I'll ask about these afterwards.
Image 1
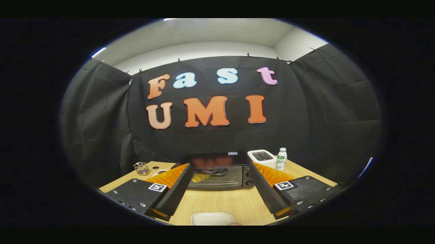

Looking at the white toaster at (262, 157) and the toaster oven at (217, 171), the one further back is the white toaster.
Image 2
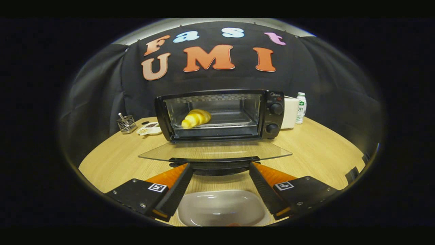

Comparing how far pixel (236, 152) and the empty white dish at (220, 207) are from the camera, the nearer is the empty white dish at (220, 207).
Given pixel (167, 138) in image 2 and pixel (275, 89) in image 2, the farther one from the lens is pixel (275, 89) in image 2.
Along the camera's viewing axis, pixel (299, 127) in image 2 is 18.9 inches out.
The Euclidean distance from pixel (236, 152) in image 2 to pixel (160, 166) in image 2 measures 9.3 inches.
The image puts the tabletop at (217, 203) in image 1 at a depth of 14.9 inches.
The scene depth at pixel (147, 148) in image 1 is 37.8 inches.
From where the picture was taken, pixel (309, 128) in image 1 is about 33.6 inches away.
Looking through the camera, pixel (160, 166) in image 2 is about 10.5 inches away.
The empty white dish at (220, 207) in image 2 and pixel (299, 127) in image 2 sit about 22.0 inches from each other.
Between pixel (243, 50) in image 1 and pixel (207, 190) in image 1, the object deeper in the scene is pixel (243, 50) in image 1.
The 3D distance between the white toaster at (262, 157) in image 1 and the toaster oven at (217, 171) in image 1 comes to 11.1 inches.
